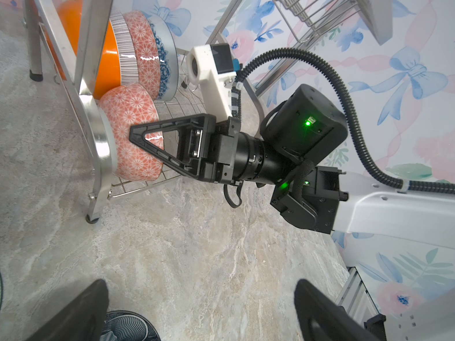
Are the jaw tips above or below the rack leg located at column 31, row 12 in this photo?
In the photo, the jaw tips are below the rack leg located at column 31, row 12.

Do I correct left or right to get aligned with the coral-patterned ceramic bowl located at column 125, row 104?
Left, that's it.

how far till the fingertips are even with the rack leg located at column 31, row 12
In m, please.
About 0.227 m along the axis.

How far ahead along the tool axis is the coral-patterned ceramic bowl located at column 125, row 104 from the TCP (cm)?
Roughly 15.0 cm ahead of the tips.

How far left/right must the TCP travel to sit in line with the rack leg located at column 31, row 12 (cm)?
Something like 19.8 cm left.

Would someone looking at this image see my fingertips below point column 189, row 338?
No.

